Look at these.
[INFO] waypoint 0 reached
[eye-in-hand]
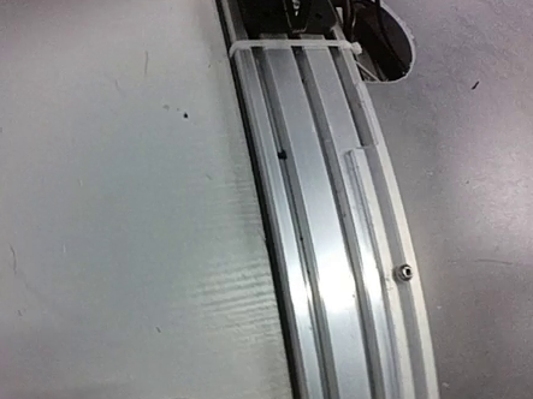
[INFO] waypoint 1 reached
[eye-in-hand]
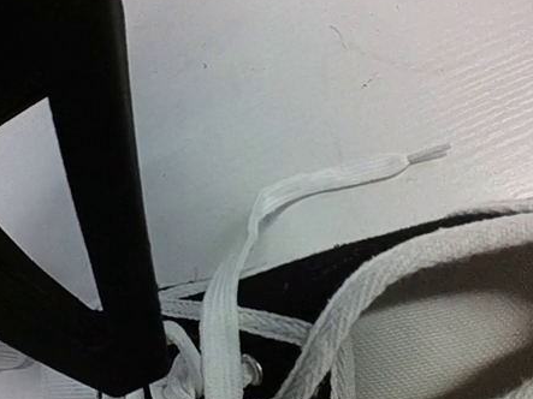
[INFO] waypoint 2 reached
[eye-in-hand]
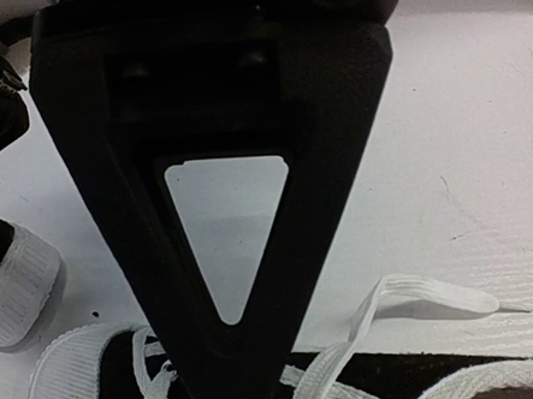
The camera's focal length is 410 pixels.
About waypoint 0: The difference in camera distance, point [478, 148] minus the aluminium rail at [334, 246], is 0.058 meters.
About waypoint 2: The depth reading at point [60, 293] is 0.227 meters.
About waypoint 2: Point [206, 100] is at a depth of 0.074 meters.
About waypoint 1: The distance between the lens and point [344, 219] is 0.164 meters.
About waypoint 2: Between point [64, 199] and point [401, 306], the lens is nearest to point [401, 306].
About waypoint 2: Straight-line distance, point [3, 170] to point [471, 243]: 0.409 meters.
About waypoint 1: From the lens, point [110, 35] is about 0.045 meters away.
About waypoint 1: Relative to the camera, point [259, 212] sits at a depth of 0.181 meters.
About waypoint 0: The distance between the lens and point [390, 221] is 0.253 meters.
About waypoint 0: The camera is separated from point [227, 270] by 0.229 meters.
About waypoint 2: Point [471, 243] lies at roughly 0.180 meters from the camera.
